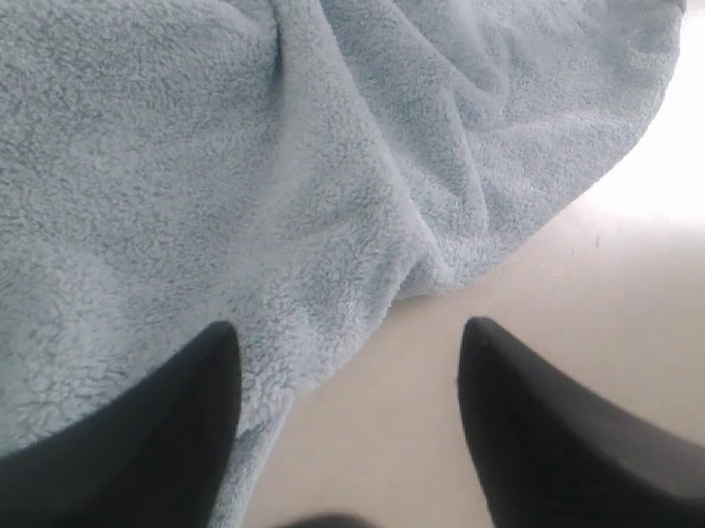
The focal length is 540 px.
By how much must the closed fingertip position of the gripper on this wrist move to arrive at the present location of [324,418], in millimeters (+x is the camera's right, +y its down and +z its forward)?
(-12, 39, 96)

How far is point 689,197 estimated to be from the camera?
0.424 metres

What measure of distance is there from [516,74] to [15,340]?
296mm

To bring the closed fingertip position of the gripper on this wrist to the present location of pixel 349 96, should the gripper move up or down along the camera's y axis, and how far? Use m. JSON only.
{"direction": "up", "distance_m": 0.092}

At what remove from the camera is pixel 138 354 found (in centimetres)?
18.0

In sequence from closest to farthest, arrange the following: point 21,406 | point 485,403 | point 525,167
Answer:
1. point 485,403
2. point 21,406
3. point 525,167

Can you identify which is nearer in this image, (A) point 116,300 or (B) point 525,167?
(A) point 116,300

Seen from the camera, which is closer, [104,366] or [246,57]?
[104,366]

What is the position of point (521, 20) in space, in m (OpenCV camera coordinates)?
(0.112, -0.144, 0.359)

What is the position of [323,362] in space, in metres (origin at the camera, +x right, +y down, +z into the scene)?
(-0.009, 0.041, 0.180)

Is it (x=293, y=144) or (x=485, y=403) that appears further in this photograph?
(x=293, y=144)

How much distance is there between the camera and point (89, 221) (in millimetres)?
193

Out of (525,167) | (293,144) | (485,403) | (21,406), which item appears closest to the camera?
(485,403)

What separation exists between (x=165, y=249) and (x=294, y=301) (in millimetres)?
56

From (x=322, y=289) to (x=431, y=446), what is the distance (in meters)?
0.099

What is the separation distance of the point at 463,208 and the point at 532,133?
0.288 feet

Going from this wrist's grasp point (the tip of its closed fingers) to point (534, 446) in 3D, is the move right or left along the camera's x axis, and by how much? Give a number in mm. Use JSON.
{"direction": "right", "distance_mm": 26}

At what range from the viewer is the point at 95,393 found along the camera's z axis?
0.557 ft

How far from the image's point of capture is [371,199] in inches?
7.98

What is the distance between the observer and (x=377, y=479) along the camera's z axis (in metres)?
0.219

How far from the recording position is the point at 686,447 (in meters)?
0.069

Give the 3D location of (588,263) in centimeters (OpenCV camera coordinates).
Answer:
(14.6, 1.5, 33.4)

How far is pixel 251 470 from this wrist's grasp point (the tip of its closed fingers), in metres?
0.072

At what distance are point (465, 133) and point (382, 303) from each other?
12.7 cm

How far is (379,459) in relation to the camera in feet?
0.728

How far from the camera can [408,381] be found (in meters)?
0.241

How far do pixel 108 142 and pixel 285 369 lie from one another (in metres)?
0.109
